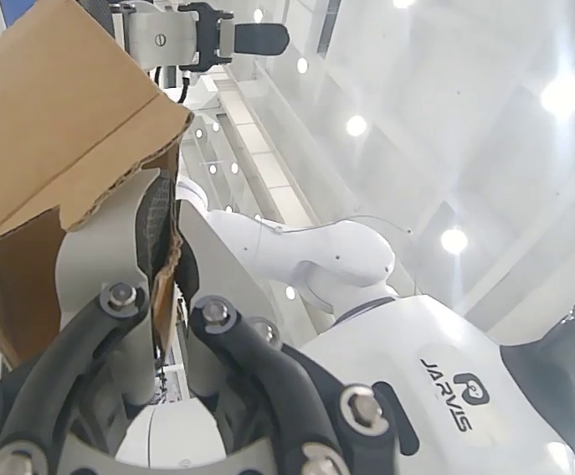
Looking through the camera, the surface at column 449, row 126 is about one hundred ninety-one inches away.
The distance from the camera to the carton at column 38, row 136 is four inches.
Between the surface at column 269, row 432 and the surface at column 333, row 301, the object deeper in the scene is the surface at column 333, row 301.
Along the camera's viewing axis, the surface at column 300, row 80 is two hundred fifty-two inches out.
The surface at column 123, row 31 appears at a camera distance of eleven inches.
